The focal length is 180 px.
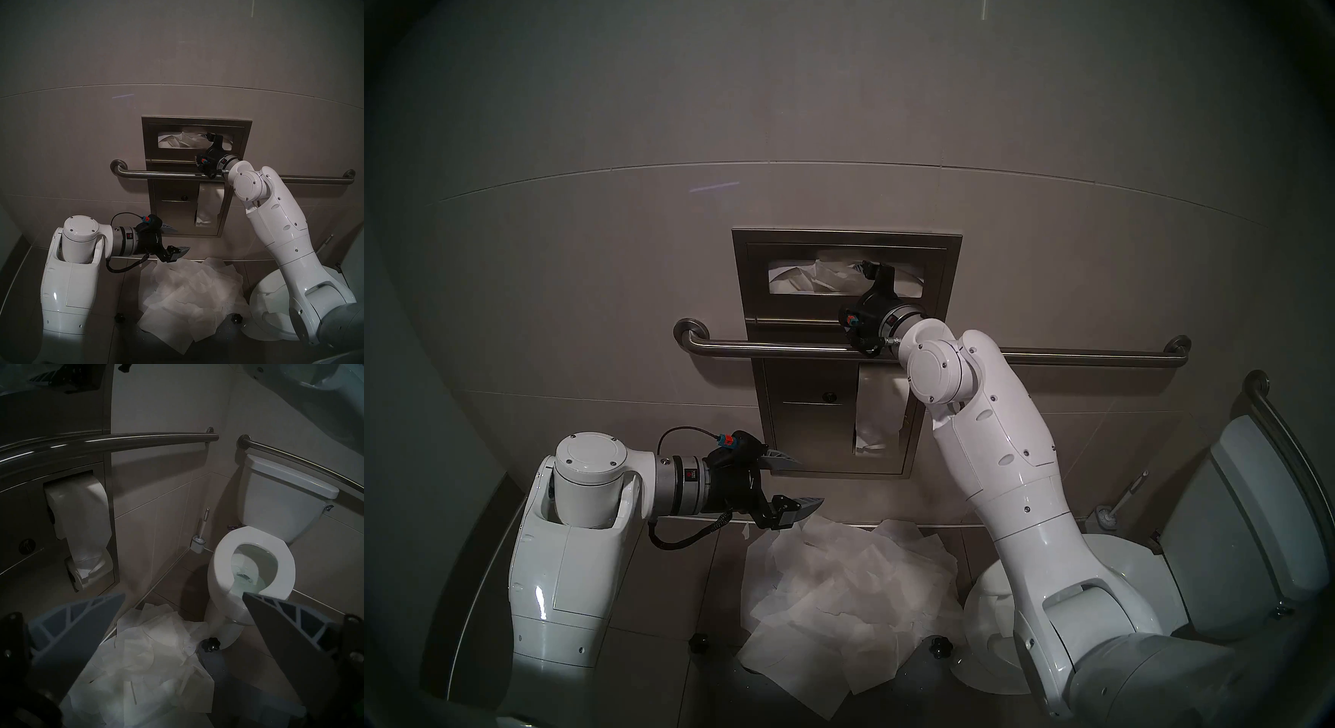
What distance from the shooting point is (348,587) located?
105.4 cm

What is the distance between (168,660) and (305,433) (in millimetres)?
1276

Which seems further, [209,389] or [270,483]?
[270,483]

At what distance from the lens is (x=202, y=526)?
1344mm

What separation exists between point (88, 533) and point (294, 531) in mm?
943

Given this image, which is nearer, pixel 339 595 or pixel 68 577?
pixel 68 577

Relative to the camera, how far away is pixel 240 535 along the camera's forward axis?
87.8 centimetres

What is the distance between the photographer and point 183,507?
100.7 centimetres

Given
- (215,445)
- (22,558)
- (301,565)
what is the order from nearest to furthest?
(22,558) → (215,445) → (301,565)

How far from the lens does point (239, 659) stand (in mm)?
849

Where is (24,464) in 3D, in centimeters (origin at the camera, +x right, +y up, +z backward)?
(-23.3, 12.1, -21.9)

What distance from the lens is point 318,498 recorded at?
0.758m

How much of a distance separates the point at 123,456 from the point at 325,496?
86.1cm

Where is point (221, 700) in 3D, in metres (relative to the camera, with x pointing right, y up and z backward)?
(0.157, -0.628, -0.630)

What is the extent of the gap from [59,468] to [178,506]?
0.657m

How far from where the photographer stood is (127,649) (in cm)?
74.5

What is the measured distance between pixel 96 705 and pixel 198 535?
1.189m

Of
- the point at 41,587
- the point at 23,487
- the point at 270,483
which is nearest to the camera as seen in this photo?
the point at 23,487

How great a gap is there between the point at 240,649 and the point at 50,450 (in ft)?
3.568

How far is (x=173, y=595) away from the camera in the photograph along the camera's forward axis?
1.092 m

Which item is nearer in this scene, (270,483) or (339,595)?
(270,483)

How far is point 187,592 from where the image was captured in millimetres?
1120

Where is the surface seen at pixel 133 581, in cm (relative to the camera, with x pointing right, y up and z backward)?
(-23.3, -17.3, -84.7)
